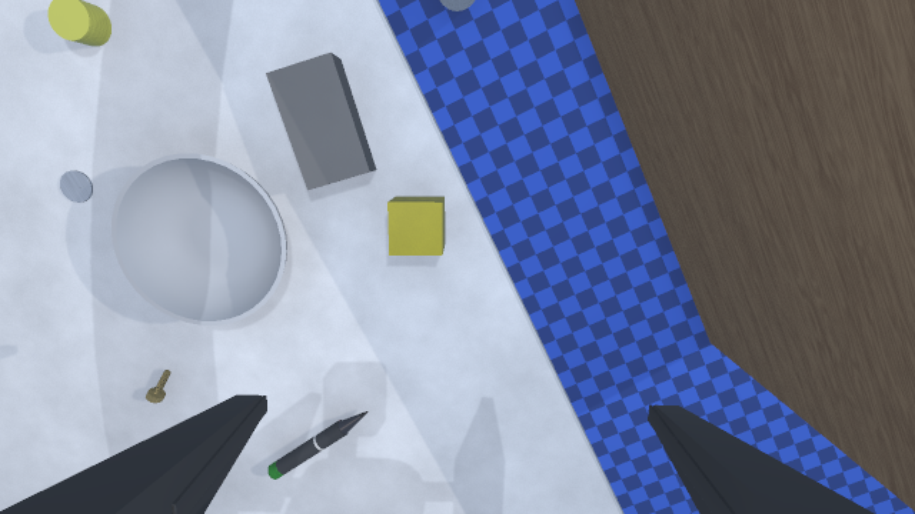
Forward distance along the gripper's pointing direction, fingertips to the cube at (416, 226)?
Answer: 7.0 inches.
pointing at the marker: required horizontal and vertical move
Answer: Left 4.3 inches and down 5.8 inches.
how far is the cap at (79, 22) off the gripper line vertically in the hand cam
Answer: Up 5.6 inches.
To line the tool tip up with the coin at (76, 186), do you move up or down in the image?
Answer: Up.
